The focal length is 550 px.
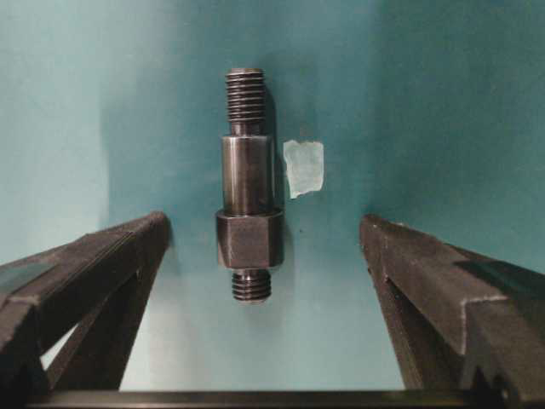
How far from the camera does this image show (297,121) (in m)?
0.148

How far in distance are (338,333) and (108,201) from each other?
0.078 meters

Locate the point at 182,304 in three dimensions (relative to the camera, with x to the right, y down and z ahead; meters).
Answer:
(-0.026, 0.027, 0.164)

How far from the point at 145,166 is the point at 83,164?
1.7 cm

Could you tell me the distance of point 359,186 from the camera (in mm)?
154

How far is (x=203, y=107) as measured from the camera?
148 mm

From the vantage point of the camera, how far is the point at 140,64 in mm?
144

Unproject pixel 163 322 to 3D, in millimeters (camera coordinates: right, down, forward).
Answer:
(-32, 33, 166)

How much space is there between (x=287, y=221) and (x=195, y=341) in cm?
4.8

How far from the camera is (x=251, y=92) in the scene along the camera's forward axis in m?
0.135

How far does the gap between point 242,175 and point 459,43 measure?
0.220 ft

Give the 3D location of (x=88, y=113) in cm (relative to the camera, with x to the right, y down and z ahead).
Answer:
(-4.8, -2.6, 14.8)

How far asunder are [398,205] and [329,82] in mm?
39

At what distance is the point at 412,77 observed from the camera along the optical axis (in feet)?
0.488

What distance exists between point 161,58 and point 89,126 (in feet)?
0.088

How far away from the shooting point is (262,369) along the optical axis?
0.171 meters

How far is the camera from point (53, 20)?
141mm

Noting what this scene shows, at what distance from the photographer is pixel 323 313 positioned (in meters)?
0.166
